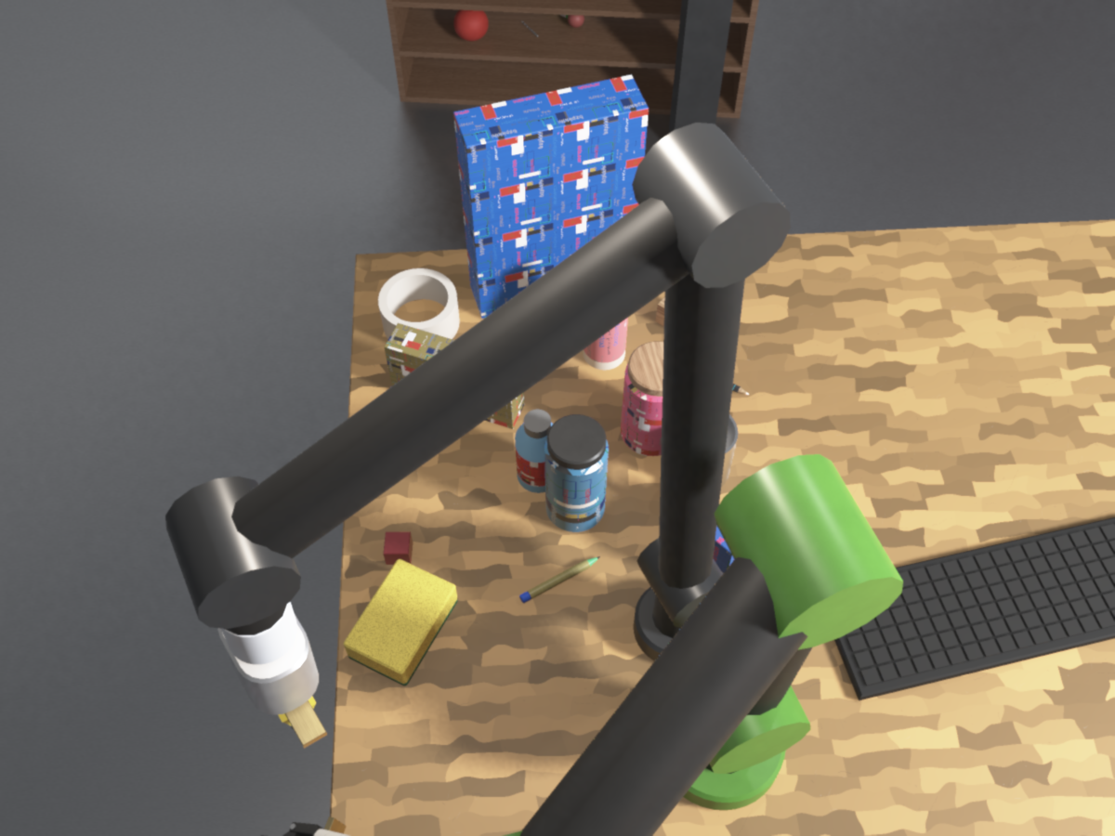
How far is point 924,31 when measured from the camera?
119.32 inches

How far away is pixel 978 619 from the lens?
1261 millimetres

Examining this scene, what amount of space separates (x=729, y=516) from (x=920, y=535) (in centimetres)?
56.3

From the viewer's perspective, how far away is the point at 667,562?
1.097 meters

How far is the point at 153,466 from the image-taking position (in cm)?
231.2

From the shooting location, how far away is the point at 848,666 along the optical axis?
123.6cm

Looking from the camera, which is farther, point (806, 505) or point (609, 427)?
point (609, 427)

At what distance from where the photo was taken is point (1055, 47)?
2.994 meters

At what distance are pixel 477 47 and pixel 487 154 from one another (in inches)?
62.98

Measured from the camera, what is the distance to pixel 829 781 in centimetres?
118.2

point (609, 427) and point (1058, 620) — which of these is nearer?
point (1058, 620)

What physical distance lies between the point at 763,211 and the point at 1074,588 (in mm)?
808

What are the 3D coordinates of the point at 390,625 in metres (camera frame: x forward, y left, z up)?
(1.236, 0.174, -0.217)

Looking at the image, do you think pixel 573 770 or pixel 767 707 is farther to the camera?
pixel 767 707

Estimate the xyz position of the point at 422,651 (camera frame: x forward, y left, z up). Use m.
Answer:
(1.240, 0.141, -0.245)

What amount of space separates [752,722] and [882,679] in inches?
10.66

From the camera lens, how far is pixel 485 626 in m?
1.275
